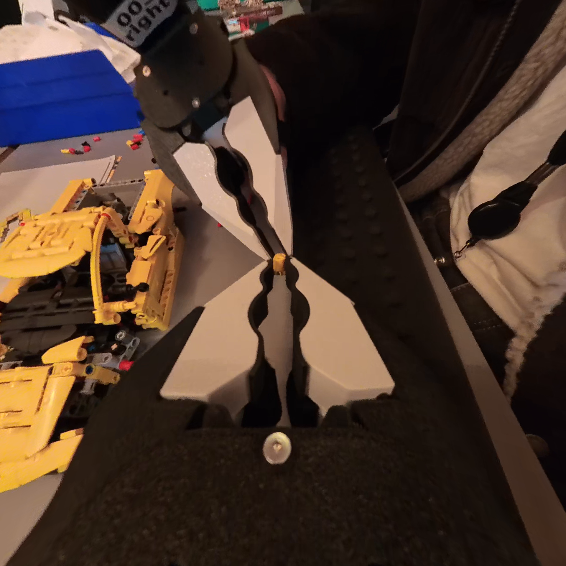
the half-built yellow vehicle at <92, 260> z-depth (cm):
15.7
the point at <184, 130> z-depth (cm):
16.0
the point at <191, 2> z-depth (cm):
114.8
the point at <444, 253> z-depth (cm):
23.7
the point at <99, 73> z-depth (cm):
34.0
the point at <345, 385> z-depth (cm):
6.6
